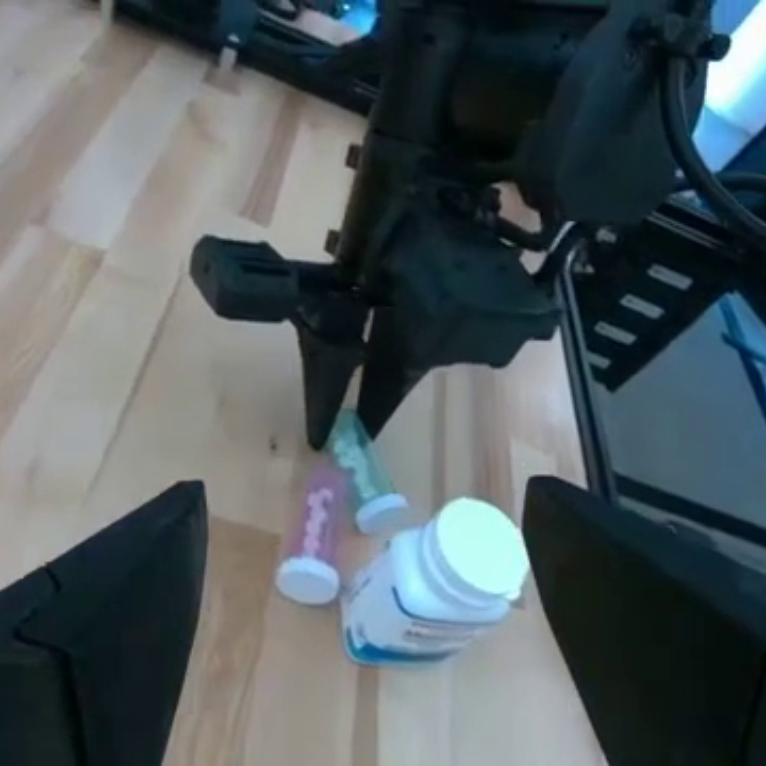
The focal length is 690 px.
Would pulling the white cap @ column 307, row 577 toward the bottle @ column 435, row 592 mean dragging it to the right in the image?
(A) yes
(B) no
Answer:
(A)
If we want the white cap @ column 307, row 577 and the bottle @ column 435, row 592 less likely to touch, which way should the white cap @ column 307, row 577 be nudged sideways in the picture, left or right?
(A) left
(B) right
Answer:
(A)
